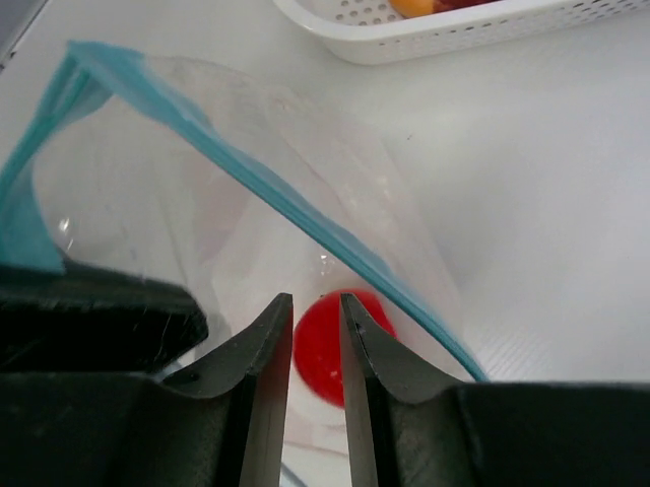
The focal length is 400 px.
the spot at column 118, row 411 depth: 3.2 centimetres.
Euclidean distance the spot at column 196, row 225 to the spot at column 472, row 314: 24.1 centimetres.
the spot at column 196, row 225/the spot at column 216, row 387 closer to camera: The spot at column 216, row 387.
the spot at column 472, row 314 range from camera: 31.0 centimetres.
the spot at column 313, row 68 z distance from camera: 33.5 centimetres.
